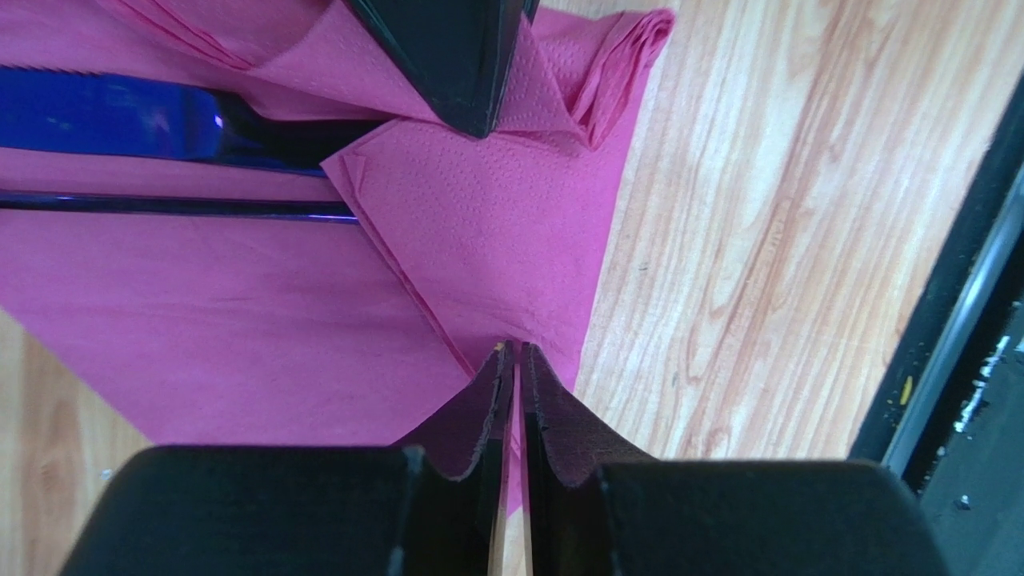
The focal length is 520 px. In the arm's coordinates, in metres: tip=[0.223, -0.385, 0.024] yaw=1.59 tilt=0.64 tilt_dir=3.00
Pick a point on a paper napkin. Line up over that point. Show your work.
Paper napkin: at (240, 325)
Going straight down, the gripper lands at: (511, 342)
Offset right in the image ≈ -0.079 m
Offset up in the image ≈ 0.009 m
Image right, in the arm's axes = (cos(yaw), sin(yaw)) = (cos(1.59), sin(1.59)) = (-0.019, 1.000)
Image up, in the arm's axes = (-sin(yaw), cos(yaw)) = (-1.000, -0.019)
Move = offset right × image right + offset up × image up = -0.079 × (-0.019, 1.000) + 0.009 × (-1.000, -0.019) = (-0.007, -0.079) m
Target = tip + move = (0.223, -0.385) + (-0.007, -0.079) = (0.216, -0.464) m
Distance to move = √((-0.007)² + (-0.079)²) = 0.079 m
Already lined up (within 0.02 m)? 0.079 ≥ 0.02, so no
